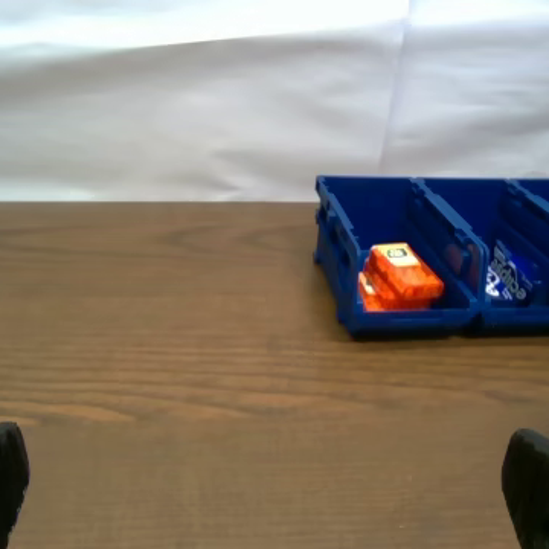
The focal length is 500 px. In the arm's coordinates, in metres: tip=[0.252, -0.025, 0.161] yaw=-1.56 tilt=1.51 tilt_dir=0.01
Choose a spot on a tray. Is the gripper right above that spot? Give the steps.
Tray: pixel (418, 319)
Spot straight below the gripper: below the picture
Error right in the picture ≈ 0.115 m
Error up in the picture ≈ 0.249 m
Picture right, in the arm's axes = (cos(yaw), sin(yaw)) = (cos(-1.56), sin(-1.56)) = (0.011, -1.000)
Picture up, in the arm's axes = (-sin(yaw), cos(yaw)) = (1.000, 0.011)
Move = error right × picture right + error up × picture up = 0.115 × (0.011, -1.000) + 0.249 × (1.000, 0.011) = (0.250, -0.112) m
New position = tip + move = (0.252, -0.025) + (0.250, -0.112) = (0.502, -0.137) m
Distance to move = √(0.250² + (-0.112)²) = 0.274 m
Lined up (within 0.02 m)? 0.274 ≥ 0.02, so no
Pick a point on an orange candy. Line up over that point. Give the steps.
Orange candy: pixel (403, 275)
Spot straight below the gripper: below the picture
Error right in the picture ≈ 0.105 m
Error up in the picture ≈ 0.281 m
Picture right, in the arm's axes = (cos(yaw), sin(yaw)) = (cos(-1.56), sin(-1.56)) = (0.011, -1.000)
Picture up, in the arm's axes = (-sin(yaw), cos(yaw)) = (1.000, 0.011)
Move = error right × picture right + error up × picture up = 0.105 × (0.011, -1.000) + 0.281 × (1.000, 0.011) = (0.282, -0.102) m
New position = tip + move = (0.252, -0.025) + (0.282, -0.102) = (0.534, -0.127) m
Distance to move = √(0.282² + (-0.102)²) = 0.300 m
Lined up before the move (within 0.02 m)? 0.300 ≥ 0.02, so no
